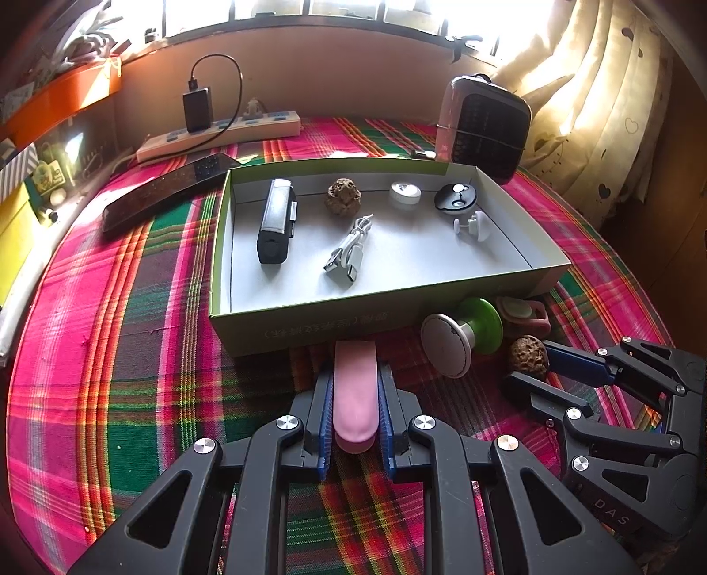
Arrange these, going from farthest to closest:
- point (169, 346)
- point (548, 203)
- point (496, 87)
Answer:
point (548, 203) > point (496, 87) > point (169, 346)

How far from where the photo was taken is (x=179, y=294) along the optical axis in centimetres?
14.7

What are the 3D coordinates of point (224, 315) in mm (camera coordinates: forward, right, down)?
(99, -51, 6)

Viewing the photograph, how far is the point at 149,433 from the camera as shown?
9.4 cm

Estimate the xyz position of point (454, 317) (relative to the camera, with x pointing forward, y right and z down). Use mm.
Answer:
(137, 53, 9)

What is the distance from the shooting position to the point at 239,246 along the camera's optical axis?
173mm

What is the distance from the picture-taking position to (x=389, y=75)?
1.292ft

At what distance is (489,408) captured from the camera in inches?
4.88

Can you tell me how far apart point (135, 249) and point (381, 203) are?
21.3 centimetres

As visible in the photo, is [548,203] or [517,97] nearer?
[517,97]

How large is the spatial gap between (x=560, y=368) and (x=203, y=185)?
322 millimetres

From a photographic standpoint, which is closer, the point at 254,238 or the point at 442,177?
the point at 254,238

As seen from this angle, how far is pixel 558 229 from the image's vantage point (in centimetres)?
26.8

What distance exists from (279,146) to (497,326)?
0.327m

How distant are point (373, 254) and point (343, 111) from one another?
0.427 m

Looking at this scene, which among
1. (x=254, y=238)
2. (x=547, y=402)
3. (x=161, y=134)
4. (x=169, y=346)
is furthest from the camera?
(x=161, y=134)

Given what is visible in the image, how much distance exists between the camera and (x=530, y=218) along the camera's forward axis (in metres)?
0.190

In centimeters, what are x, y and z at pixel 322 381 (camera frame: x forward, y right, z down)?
(10.2, -1.2, 3.1)

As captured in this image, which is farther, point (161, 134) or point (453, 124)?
point (161, 134)

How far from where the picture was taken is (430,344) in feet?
0.435

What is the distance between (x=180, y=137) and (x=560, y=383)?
0.496 meters

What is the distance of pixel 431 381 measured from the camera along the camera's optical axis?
0.432 ft

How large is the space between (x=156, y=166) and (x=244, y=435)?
0.373 metres
